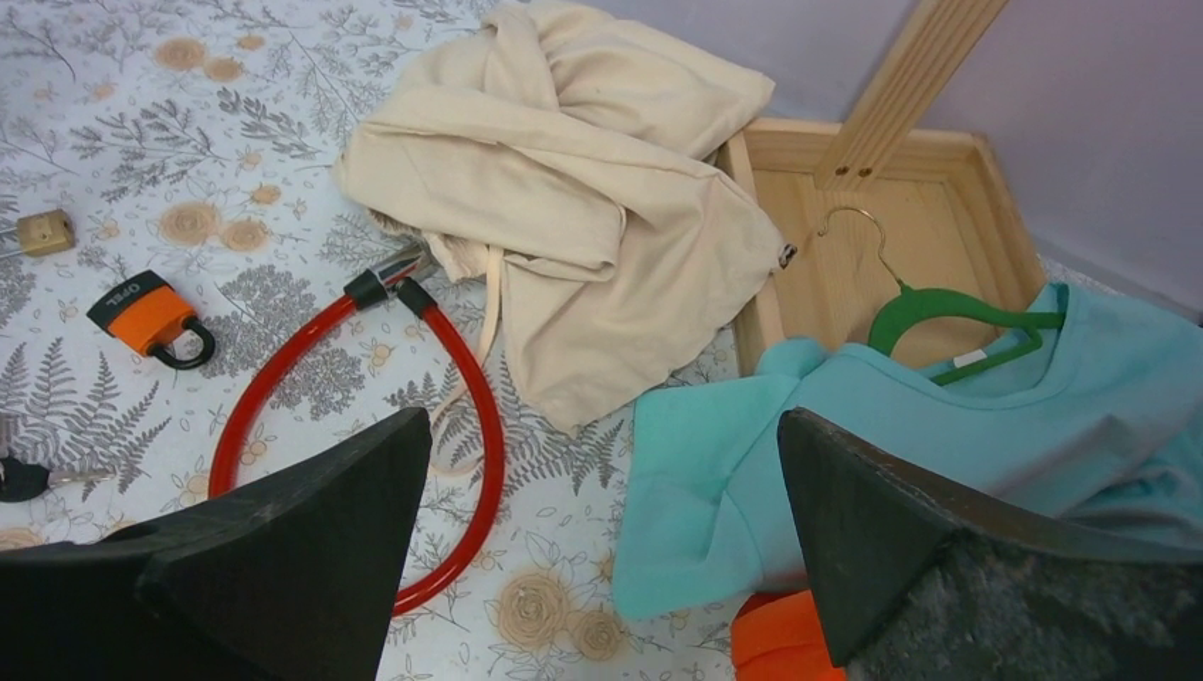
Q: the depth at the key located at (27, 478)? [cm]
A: 34
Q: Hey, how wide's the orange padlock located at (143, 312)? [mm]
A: 41
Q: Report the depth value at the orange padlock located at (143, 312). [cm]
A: 38
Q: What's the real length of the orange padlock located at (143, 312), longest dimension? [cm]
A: 7
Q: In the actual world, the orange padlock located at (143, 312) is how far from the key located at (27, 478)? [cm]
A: 11
